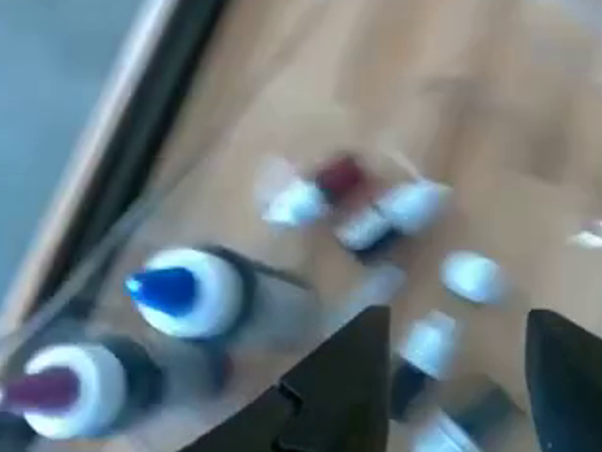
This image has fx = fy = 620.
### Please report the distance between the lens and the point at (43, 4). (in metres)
It's 1.479 metres away.

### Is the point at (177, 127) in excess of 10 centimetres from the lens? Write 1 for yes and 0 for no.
1

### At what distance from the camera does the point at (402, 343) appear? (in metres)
It's roughly 0.266 metres from the lens.

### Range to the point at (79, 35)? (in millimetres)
1437 millimetres, roughly.

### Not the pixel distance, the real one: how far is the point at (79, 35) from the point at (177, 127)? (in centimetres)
That's roughly 124.6 centimetres.

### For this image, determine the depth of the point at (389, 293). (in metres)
Depth: 0.273 metres.

